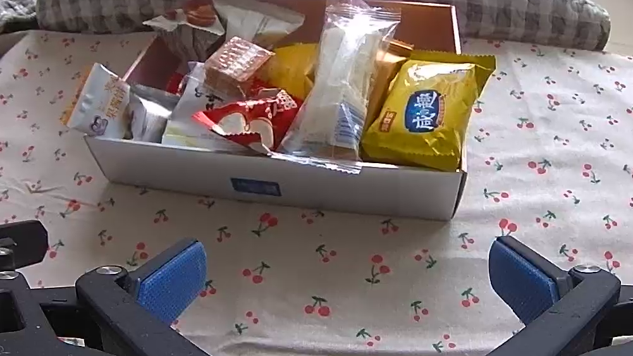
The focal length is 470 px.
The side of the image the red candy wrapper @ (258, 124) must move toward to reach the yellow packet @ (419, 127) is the right.
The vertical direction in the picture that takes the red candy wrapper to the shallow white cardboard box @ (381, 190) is down.
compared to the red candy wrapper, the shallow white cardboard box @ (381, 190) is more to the right in this shot.
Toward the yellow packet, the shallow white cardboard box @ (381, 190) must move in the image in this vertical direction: up.
